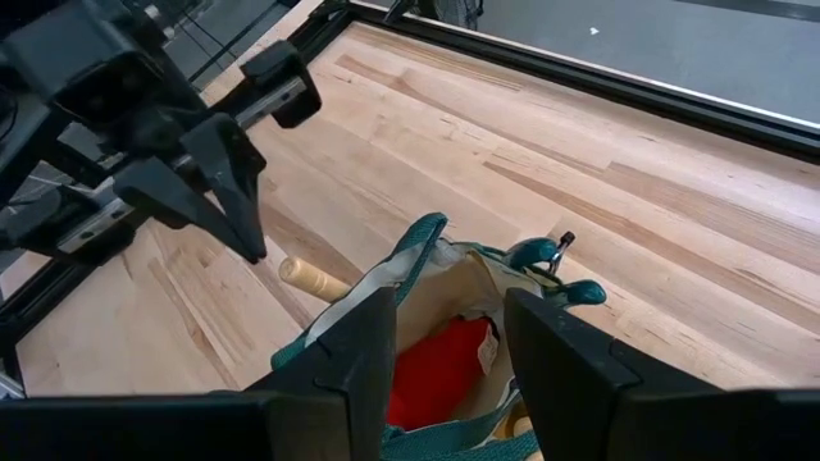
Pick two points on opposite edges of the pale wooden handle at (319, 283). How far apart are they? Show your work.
Actual span ≈ 4.6 cm
Edges: (281, 265), (342, 295)
Span in the image = sqrt((342 - 281)^2 + (295 - 265)^2) = 68 px
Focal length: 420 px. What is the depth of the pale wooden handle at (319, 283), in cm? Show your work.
Distance = focal length * actual span / span in the image = 420 * 4.6 / 68 = 28.4 cm
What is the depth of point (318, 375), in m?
0.061
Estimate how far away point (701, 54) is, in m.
1.450
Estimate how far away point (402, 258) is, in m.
0.279
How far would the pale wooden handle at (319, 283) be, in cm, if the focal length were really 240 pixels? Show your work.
Distance = focal length * actual span / span in the image = 240 * 4.6 / 68 = 16.2 cm
